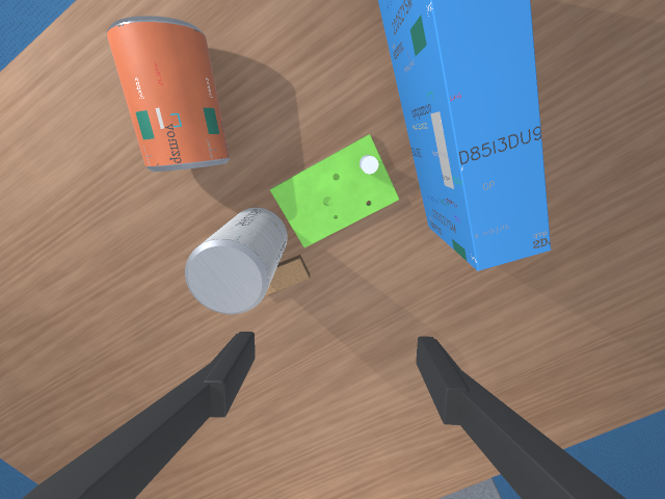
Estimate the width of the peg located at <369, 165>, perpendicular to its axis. 1.7 cm
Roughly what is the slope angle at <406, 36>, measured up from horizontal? 90 degrees
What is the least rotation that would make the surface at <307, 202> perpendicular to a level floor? 90 degrees
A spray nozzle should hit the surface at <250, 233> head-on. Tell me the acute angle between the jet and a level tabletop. 0 degrees
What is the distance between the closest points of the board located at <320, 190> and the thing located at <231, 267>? 0.7 cm
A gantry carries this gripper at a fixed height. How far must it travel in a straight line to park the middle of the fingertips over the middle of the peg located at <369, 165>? 8.3 cm
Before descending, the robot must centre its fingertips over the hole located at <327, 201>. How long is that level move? 3.6 cm
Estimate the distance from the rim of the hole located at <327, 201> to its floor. 0.4 cm
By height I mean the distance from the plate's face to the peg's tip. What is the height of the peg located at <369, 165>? 2.0 cm
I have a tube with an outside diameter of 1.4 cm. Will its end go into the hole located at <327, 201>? no
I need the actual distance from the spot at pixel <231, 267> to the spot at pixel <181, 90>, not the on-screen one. 14.6 cm
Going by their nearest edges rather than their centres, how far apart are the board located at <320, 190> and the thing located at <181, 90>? 5.0 cm
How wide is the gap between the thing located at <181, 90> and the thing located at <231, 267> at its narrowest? 5.1 cm
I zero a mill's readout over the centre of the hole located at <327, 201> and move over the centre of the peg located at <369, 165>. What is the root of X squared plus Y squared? 5.7 cm
